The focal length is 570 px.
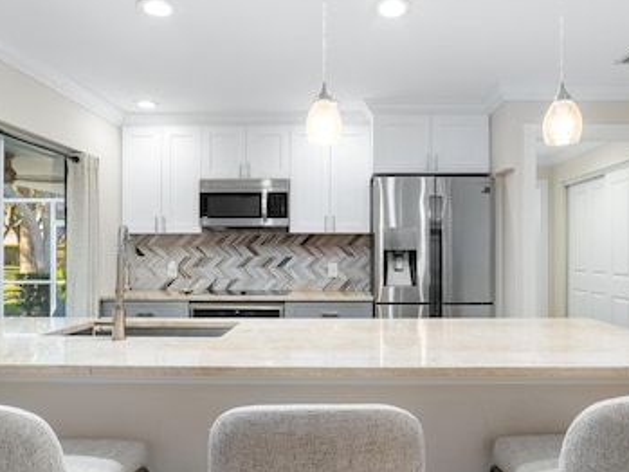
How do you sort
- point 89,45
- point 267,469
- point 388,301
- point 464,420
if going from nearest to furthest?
point 267,469 < point 464,420 < point 89,45 < point 388,301

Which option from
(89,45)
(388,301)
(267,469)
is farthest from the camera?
(388,301)

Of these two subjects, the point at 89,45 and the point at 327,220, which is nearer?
the point at 89,45

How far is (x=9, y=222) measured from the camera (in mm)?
3541

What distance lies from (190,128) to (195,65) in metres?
1.24

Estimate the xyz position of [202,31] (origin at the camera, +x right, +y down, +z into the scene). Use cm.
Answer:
(-57, -104, 297)

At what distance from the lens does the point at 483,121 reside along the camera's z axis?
4.25 meters

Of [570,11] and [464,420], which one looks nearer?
[464,420]

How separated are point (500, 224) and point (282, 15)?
7.38ft

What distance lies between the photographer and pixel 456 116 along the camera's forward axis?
13.9 ft

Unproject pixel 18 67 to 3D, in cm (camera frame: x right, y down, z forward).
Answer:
(-166, -95, 332)

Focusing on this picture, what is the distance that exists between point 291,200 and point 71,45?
1.96m

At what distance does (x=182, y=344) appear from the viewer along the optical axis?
187cm

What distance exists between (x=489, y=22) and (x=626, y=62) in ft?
3.67

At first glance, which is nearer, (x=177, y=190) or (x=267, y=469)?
(x=267, y=469)

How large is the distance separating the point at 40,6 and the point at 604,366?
9.00 ft

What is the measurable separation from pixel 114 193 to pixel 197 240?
0.77 metres

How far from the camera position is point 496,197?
165 inches

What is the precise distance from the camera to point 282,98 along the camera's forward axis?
4.19 meters

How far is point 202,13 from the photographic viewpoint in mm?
2756

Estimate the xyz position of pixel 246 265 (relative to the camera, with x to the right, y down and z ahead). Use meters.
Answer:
(-0.58, 0.26, 4.90)

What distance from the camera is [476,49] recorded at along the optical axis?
317 centimetres

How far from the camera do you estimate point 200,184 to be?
465cm
